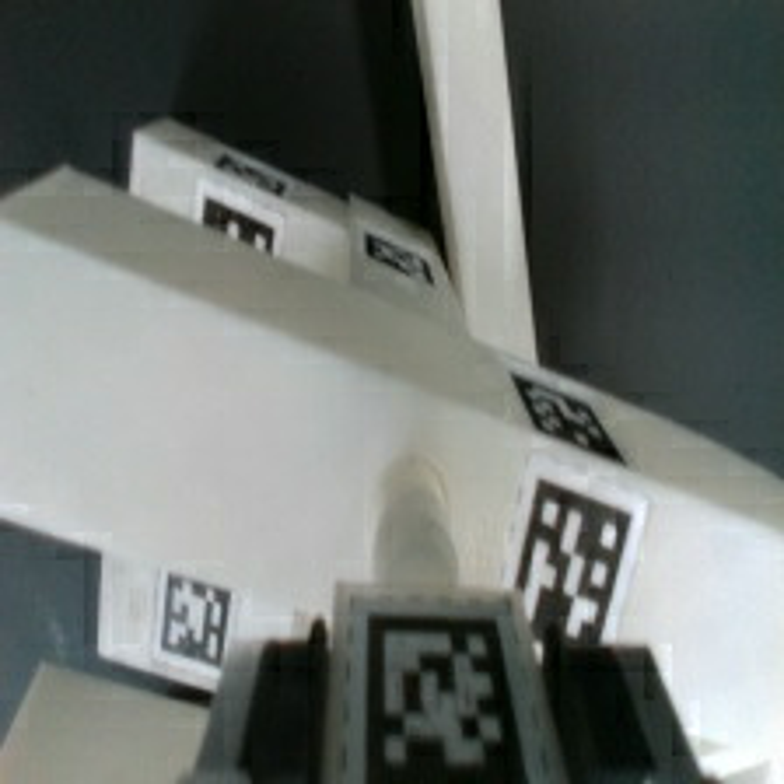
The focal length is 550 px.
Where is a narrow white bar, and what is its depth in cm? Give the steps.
Pixel: (474, 159)
Opposite edges: (439, 186), (516, 177)
Apparent size = sqrt((516 - 439)**2 + (186 - 177)**2) = 78 px
Real size ~ 2.2 cm
Distance from the camera = focal length * real size / apparent size = 550 * 2.2 / 78 = 15.5 cm
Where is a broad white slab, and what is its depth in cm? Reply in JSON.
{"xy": [246, 386], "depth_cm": 9.4}
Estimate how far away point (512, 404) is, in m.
0.11
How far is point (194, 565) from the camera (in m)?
0.10
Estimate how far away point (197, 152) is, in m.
0.16
